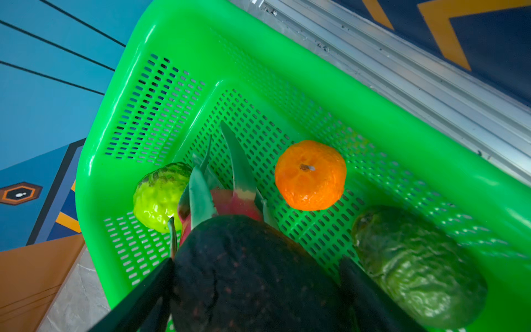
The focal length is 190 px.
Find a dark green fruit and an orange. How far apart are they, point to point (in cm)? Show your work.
Dark green fruit: pixel (419, 265), depth ≈ 11.2 cm
Orange: pixel (310, 171), depth ≈ 15.0 cm
Gap in the image plane ≈ 7.6 cm
Depth gap = 15.0 − 11.2 = 3.8 cm
Straight-line distance = √(gap in the image plane² + depth gap²) = √(7.6² + 3.8²) = 8.5 cm
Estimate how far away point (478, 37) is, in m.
0.15
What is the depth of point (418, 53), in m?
0.20
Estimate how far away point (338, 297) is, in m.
0.08
